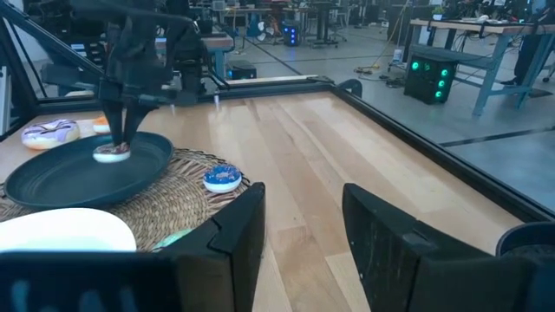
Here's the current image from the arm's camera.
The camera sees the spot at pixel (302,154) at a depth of 46.9 centimetres.
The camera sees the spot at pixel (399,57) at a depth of 353.6 centimetres.
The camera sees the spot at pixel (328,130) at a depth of 55.7 centimetres.
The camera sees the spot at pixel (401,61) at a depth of 353.1 centimetres.
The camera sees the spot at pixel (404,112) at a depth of 254.2 centimetres.
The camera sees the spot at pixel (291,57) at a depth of 378.1 centimetres.
